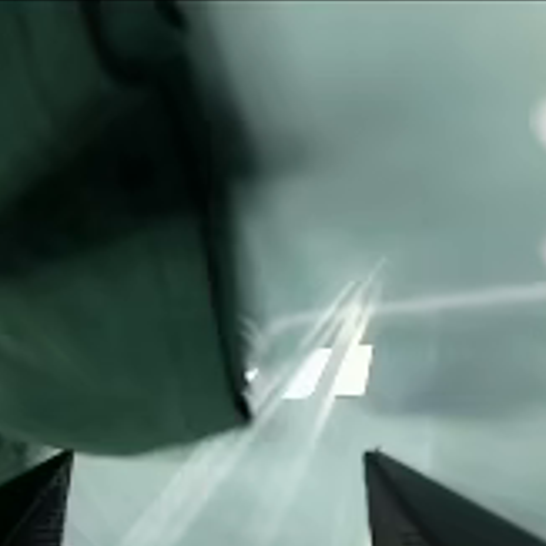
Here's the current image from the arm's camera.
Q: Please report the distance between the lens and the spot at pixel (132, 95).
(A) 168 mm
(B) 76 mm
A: (A)
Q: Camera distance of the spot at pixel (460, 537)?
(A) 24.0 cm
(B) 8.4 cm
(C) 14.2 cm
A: (C)
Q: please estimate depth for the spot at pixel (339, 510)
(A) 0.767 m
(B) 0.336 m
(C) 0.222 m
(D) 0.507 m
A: (C)
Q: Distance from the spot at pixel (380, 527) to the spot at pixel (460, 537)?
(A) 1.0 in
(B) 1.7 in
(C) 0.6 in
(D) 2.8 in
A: (B)
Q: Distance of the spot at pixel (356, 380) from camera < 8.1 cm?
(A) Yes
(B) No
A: (B)
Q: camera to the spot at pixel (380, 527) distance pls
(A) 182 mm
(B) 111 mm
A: (A)
